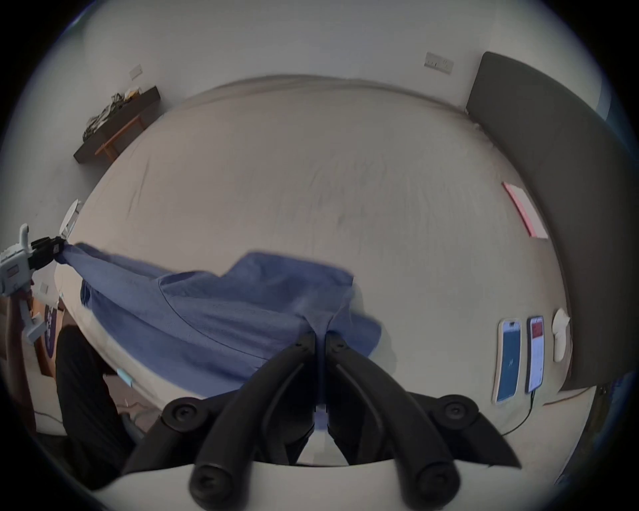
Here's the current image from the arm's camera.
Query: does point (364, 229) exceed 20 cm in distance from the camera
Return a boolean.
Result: true
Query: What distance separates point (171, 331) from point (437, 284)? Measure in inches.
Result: That's roughly 16.2 in.
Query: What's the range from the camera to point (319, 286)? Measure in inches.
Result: Around 9.9 in.
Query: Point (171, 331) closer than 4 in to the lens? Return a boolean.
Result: false
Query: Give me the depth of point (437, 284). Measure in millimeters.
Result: Point (437, 284) sits about 262 mm away.
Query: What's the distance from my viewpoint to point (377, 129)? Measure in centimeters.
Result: I'd say 46.9 cm.
